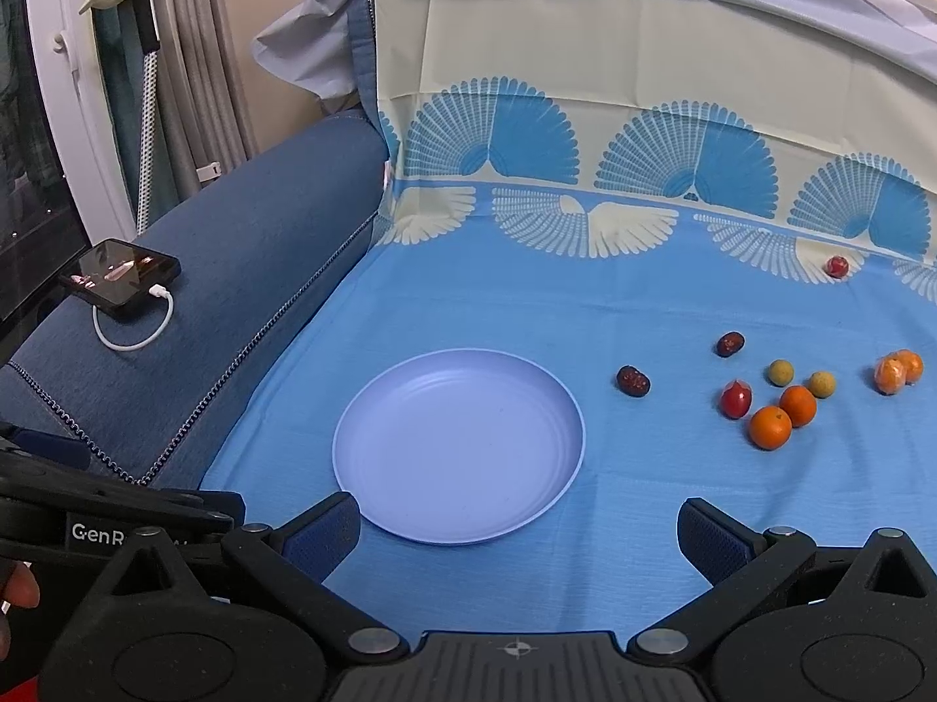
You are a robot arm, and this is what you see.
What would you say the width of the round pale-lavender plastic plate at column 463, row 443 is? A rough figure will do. About 8 in across.
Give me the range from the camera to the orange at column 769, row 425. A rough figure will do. I'd estimate 14 in.
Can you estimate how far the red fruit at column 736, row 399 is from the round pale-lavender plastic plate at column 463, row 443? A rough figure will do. I get 9 in.
